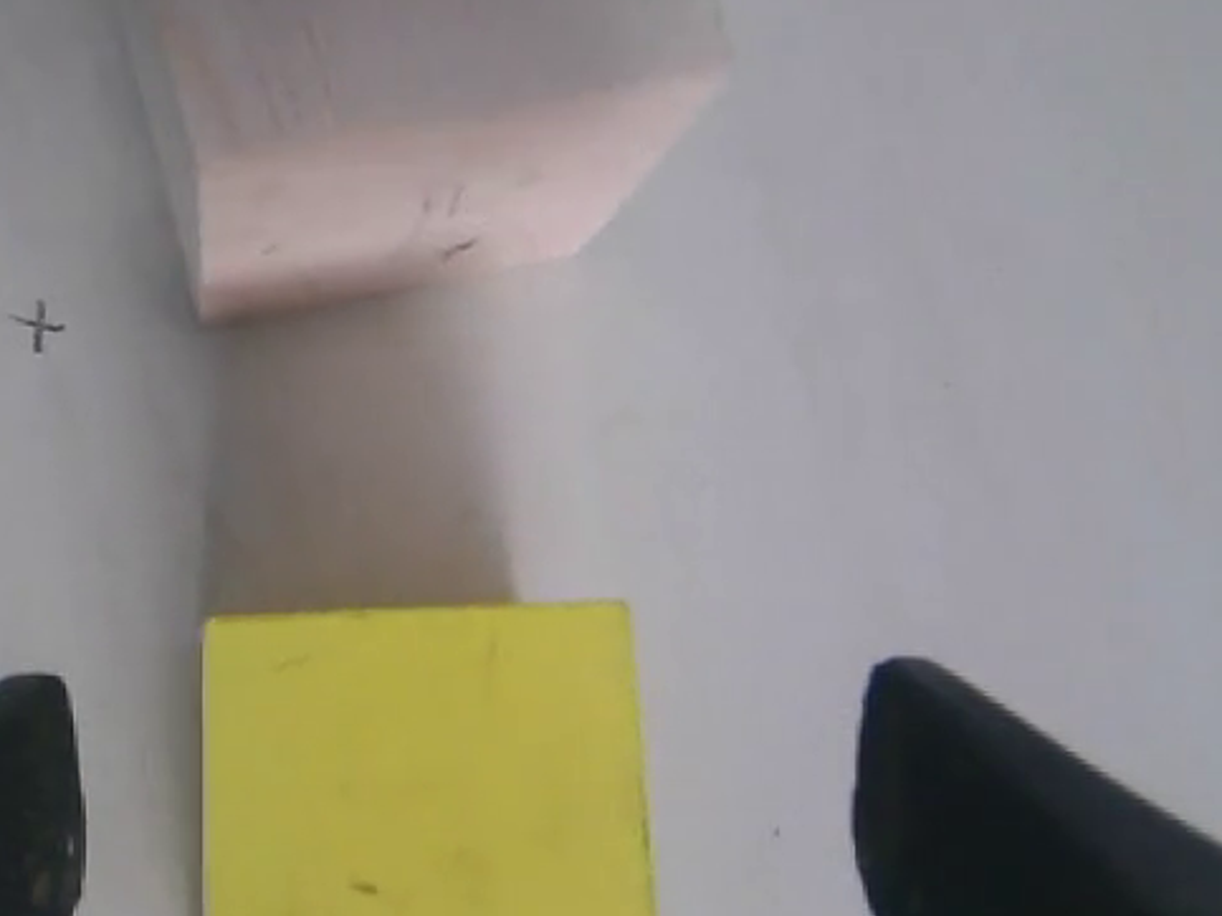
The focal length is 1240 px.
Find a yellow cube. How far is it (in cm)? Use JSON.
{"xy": [433, 891], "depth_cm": 16.6}
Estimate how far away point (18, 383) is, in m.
0.229
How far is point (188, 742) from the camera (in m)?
0.221
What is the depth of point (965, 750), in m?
0.097
